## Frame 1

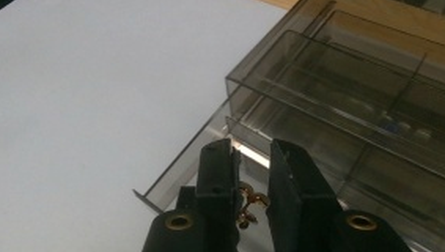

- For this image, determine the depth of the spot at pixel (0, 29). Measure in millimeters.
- 422 millimetres
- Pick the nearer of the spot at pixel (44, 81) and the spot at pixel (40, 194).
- the spot at pixel (40, 194)
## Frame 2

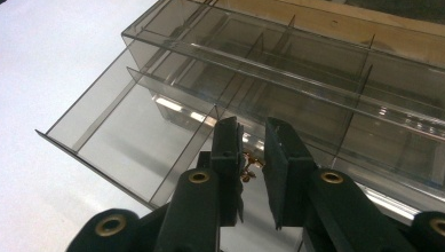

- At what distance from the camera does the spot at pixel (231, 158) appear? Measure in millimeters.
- 76 millimetres
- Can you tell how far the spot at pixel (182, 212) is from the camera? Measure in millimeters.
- 58 millimetres
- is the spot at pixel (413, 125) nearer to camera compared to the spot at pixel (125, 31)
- yes
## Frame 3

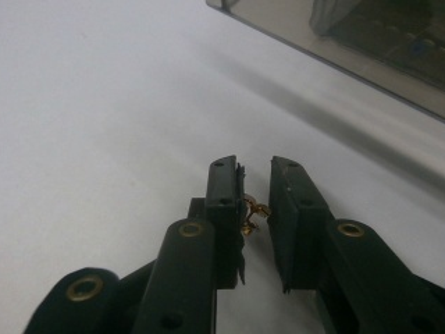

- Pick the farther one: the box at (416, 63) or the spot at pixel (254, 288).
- the box at (416, 63)
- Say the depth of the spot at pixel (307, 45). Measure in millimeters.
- 163 millimetres
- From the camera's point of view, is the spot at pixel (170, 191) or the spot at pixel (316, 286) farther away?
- the spot at pixel (170, 191)
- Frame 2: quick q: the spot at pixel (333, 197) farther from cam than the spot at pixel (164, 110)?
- no
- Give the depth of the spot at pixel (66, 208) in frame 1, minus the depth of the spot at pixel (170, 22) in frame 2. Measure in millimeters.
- 79 millimetres
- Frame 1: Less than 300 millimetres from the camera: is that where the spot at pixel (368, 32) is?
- yes
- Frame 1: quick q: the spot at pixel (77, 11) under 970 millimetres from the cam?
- yes
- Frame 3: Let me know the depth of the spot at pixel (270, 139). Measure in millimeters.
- 141 millimetres
